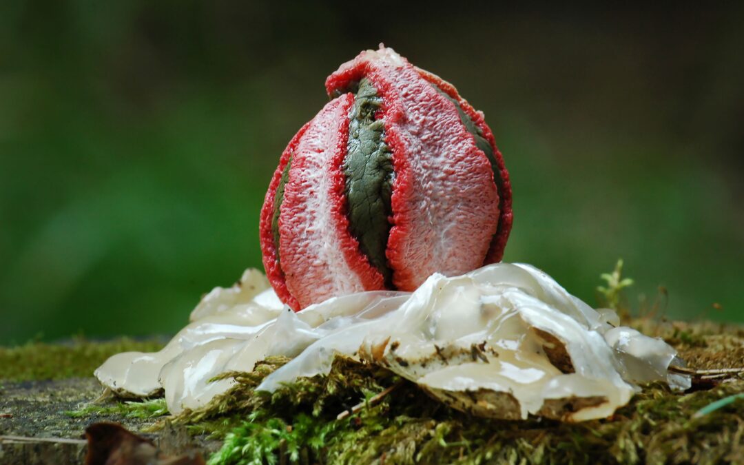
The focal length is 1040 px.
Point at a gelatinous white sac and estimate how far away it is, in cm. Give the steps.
Position in the image: (421, 344)
Opposite edges: (113, 357), (671, 348)
Size in pixels = sqrt((671 - 113)^2 + (357 - 348)^2) = 558 px
Physical size: about 6.3 cm
Distance = focal length * physical size / size in pixels = 1040 * 6.3 / 558 = 11.7 cm
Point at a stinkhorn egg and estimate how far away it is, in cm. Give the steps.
Position in the image: (383, 188)
Opposite edges: (271, 282), (474, 110)
Size in pixels = sqrt((474 - 271)^2 + (282 - 110)^2) = 266 px
Physical size: about 3.4 cm
Distance = focal length * physical size / size in pixels = 1040 * 3.4 / 266 = 13.3 cm
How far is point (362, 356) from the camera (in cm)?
11.7
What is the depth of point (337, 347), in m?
0.118
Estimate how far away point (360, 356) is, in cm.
11.7
